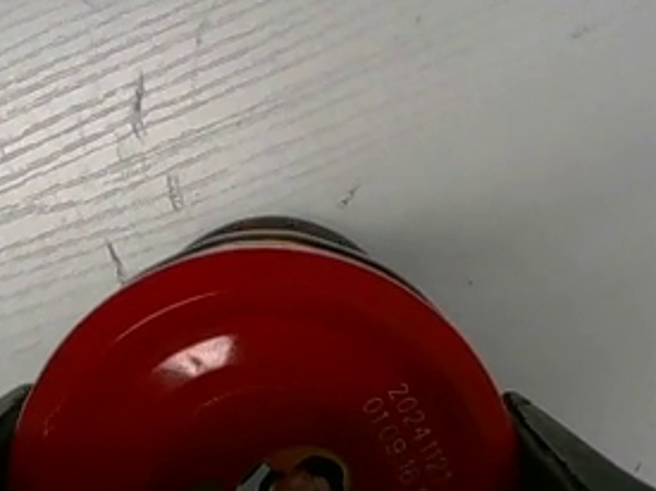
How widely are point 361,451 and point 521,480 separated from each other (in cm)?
2.0

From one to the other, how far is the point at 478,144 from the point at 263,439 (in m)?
0.16

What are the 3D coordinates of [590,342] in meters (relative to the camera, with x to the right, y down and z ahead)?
(0.073, 0.027, 0.260)

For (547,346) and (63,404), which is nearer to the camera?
(63,404)

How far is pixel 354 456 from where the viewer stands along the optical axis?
11.7 cm

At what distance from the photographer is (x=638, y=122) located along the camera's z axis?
259 mm

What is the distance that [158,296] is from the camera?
0.12m

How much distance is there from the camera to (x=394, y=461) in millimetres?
118

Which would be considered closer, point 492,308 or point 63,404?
point 63,404

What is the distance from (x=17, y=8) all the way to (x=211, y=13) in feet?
0.16

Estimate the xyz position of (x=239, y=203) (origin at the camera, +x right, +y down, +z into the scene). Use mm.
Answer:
(-23, -11, 249)

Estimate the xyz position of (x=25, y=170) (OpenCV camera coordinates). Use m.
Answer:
(-0.079, -0.019, 0.242)

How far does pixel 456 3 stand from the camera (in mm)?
252

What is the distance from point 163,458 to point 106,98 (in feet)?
0.49

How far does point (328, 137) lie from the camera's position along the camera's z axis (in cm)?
25.0

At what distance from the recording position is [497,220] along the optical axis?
0.26 m

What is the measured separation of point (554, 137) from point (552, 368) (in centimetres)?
6.4

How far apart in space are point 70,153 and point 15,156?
14mm

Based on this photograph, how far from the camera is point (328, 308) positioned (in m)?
0.12

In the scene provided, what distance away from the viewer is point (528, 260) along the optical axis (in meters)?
0.26
